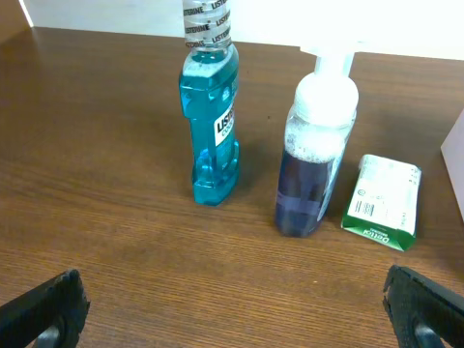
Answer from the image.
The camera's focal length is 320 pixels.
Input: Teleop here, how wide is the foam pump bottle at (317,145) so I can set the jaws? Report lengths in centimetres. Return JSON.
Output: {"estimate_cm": 4.3}
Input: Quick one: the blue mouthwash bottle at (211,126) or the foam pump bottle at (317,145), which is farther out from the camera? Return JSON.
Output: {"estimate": "blue mouthwash bottle"}
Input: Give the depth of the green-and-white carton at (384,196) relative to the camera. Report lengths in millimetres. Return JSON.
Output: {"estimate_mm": 270}
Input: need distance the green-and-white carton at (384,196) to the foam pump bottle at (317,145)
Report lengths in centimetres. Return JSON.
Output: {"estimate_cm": 10.6}
